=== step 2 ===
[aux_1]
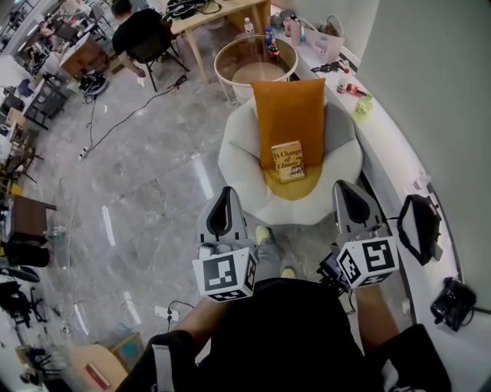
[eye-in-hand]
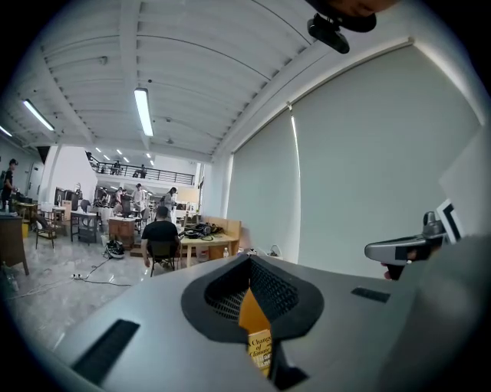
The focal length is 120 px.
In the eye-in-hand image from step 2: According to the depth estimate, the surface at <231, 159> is 2.56 m from the camera.
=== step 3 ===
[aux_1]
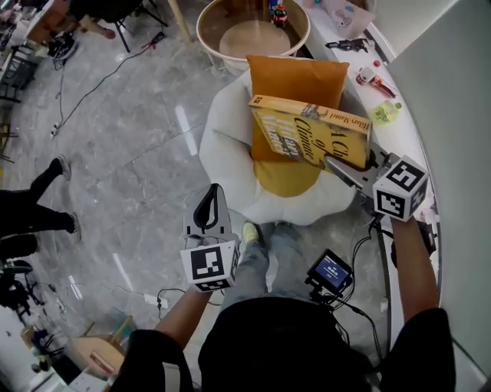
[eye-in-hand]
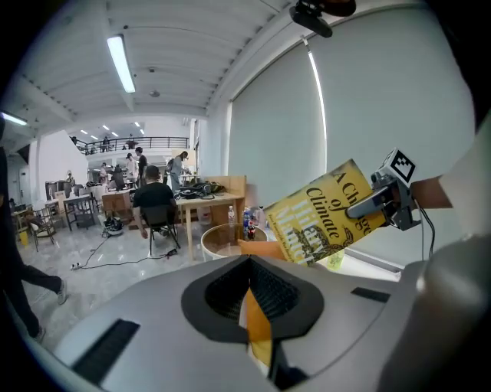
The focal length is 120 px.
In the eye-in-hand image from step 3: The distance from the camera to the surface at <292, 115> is 0.95 m.
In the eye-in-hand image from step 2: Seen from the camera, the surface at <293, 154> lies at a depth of 1.21 m.
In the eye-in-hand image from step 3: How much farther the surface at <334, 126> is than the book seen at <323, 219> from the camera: 0.46 m.
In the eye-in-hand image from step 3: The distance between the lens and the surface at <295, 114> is 0.93 m.
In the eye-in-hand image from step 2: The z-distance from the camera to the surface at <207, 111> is 1.68 m.
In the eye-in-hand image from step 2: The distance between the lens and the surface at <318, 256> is 0.87 m.
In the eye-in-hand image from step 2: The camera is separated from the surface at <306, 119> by 1.06 m.
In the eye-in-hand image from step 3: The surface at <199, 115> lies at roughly 2.42 m from the camera.
